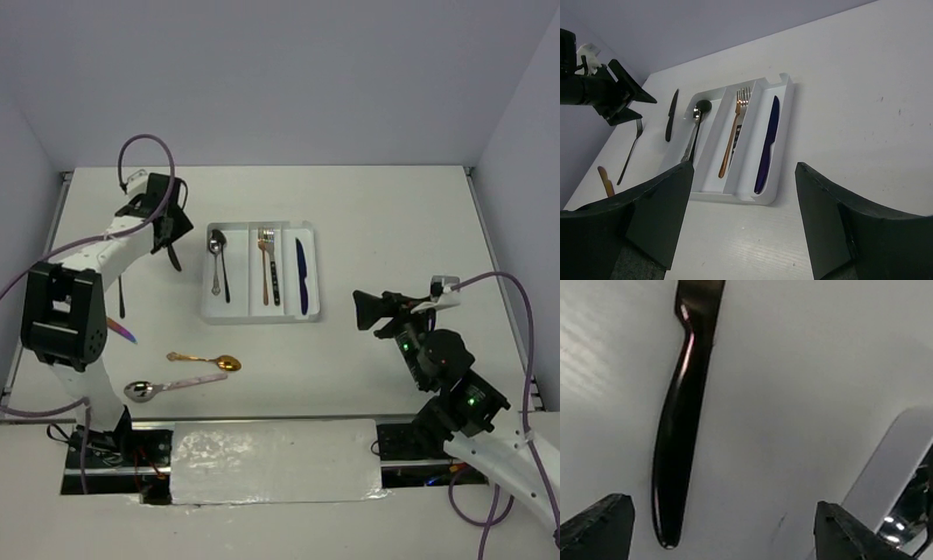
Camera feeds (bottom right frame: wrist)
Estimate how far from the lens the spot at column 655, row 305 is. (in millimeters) about 223 mm
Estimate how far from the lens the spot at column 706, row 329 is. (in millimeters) about 224 mm
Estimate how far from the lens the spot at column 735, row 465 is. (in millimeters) about 236 mm
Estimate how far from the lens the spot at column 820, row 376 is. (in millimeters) about 240 mm
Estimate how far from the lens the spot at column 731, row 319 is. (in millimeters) about 230 mm
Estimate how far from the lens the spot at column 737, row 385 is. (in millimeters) about 233 mm
